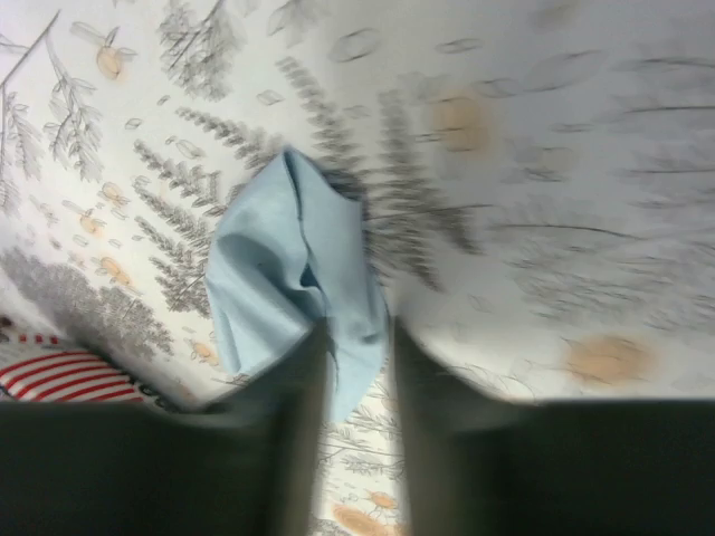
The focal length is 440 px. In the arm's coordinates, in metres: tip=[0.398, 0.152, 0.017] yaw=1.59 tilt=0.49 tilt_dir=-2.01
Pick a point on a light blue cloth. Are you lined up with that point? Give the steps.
Light blue cloth: pixel (288, 267)
Spot straight below the gripper: (363, 320)
Error right in the picture ≈ -0.027 m
Error up in the picture ≈ 0.017 m
Picture right, in the arm's axes = (cos(yaw), sin(yaw)) = (cos(1.59), sin(1.59)) = (-0.019, 1.000)
Picture up, in the arm's axes = (-sin(yaw), cos(yaw)) = (-1.000, -0.019)
Move = error right · picture right + error up · picture up = -0.027 · (-0.019, 1.000) + 0.017 · (-1.000, -0.019) = (-0.016, -0.027) m
New position = tip + move = (0.398, 0.152) + (-0.016, -0.027) = (0.382, 0.125) m
Distance to move = √((-0.016)² + (-0.027)²) = 0.031 m
Lined up (within 0.02 m)? 0.031 ≥ 0.02, so no
